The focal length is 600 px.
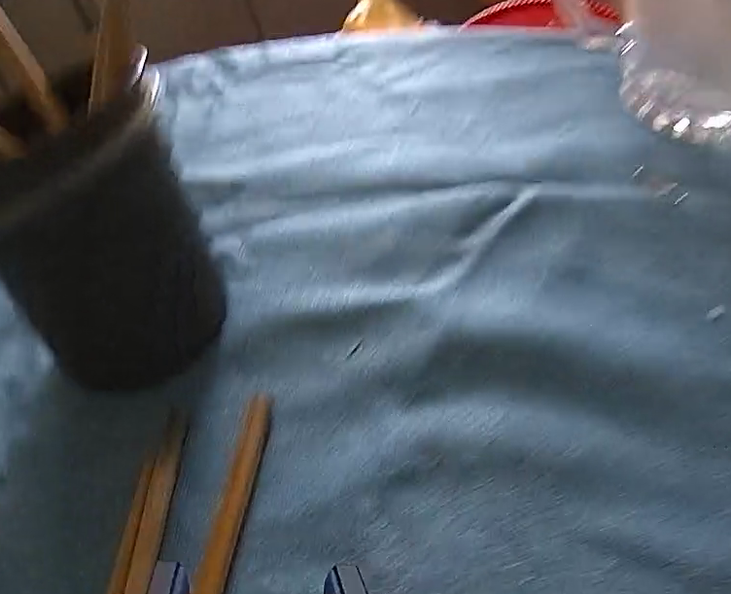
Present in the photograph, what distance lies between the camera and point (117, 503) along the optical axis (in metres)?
0.175

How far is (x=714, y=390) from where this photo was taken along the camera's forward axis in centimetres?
18.2

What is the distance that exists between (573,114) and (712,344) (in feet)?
0.549

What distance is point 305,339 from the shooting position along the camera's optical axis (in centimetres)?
21.5

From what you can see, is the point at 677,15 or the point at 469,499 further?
the point at 677,15

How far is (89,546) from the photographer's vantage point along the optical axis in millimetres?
164

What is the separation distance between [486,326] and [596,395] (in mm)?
46

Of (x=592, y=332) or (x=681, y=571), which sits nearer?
(x=681, y=571)

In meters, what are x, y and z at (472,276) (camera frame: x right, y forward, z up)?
(0.041, 0.228, 0.009)

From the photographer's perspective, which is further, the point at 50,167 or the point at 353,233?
the point at 353,233

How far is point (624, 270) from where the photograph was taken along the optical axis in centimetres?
22.4

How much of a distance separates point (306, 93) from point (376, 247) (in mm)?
164

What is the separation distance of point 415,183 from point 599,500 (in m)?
0.165

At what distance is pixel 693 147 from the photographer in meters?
0.288

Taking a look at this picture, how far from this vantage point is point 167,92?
0.405m

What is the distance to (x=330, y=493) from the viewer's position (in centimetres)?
17.1

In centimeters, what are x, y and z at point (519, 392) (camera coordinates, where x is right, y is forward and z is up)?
(5.1, 18.9, -2.9)

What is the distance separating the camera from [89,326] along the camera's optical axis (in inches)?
7.26

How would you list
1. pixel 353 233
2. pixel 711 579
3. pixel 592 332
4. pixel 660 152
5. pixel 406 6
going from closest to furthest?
pixel 711 579
pixel 592 332
pixel 353 233
pixel 660 152
pixel 406 6

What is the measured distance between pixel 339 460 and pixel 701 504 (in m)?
0.116

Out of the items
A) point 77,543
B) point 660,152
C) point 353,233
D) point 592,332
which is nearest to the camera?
point 77,543

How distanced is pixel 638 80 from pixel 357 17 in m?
0.472

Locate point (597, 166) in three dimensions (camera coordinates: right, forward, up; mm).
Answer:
(115, 276, 68)
